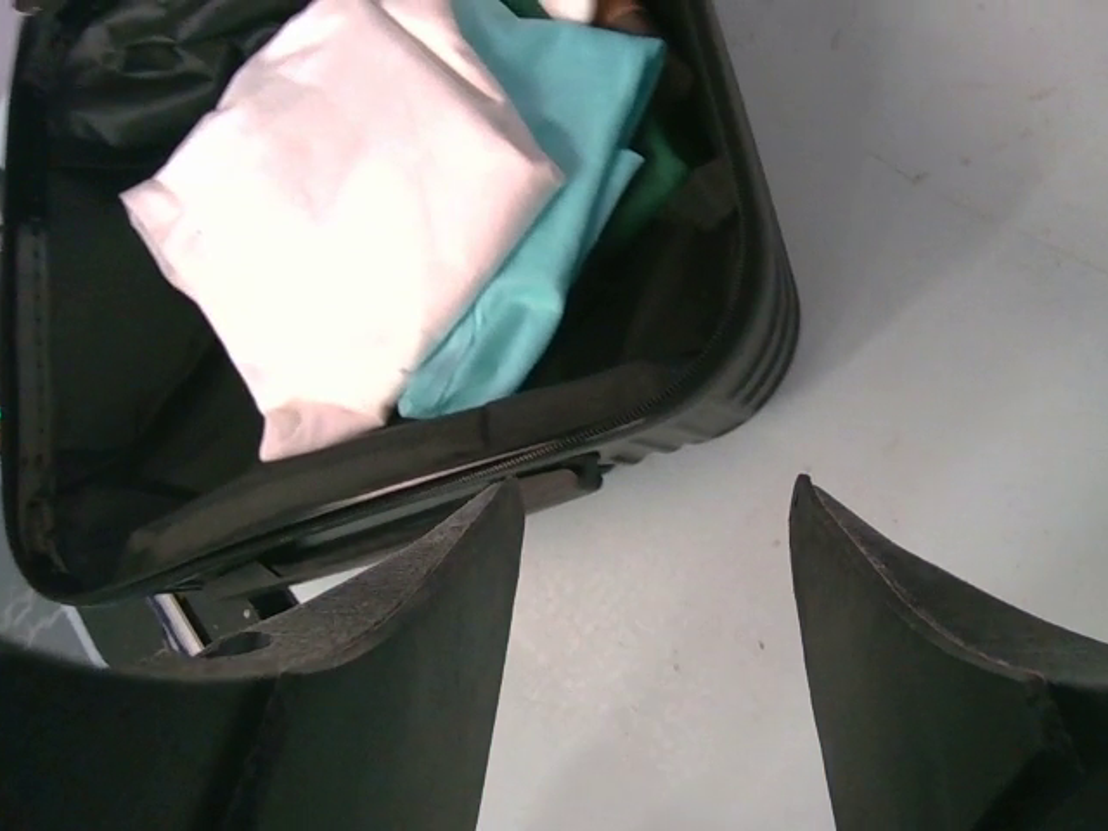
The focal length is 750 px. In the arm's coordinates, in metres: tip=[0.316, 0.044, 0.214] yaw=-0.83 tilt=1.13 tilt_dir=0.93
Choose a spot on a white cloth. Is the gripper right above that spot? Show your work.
White cloth: pixel (338, 191)
Spot straight below the gripper: (826, 539)
Gap right in the image ≈ -0.220 m
Gap up in the image ≈ 0.173 m
Image right, in the arm's axes = (cos(yaw), sin(yaw)) = (cos(-0.83), sin(-0.83)) = (0.675, -0.738)
Image up, in the arm's axes = (-sin(yaw), cos(yaw)) = (0.738, 0.675)
Move = gap right * image right + gap up * image up = -0.220 * (0.675, -0.738) + 0.173 * (0.738, 0.675) = (-0.021, 0.279) m
Goal = tip + move = (0.316, 0.044) + (-0.021, 0.279) = (0.295, 0.323) m
Length of the move = sqrt((-0.021)^2 + 0.279^2) = 0.280 m
Lined up (within 0.02 m)? 0.280 >= 0.02, so no
